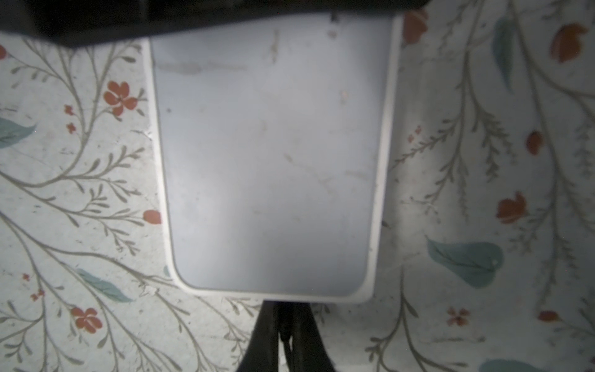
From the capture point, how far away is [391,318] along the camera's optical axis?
9.6cm

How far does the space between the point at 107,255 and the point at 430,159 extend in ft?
0.48

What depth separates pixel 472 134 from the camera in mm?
78

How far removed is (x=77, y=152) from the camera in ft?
0.29

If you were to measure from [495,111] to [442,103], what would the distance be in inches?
0.76

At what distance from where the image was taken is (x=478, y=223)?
8.5 centimetres

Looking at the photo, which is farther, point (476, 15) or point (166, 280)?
point (166, 280)

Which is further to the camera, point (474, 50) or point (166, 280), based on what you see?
point (166, 280)

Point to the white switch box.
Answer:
(267, 154)

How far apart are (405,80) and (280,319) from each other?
0.09m

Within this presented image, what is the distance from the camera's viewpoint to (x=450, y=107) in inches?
3.02

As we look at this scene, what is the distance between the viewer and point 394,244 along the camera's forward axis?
3.48 inches

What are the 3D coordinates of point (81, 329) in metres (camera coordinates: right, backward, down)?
(-0.104, -0.107, 0.071)

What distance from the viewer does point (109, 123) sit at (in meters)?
0.08

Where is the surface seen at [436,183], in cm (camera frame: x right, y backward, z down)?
(5.9, -8.2, 0.1)

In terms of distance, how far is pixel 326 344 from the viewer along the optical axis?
0.10 meters

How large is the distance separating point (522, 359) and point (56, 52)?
0.23 metres
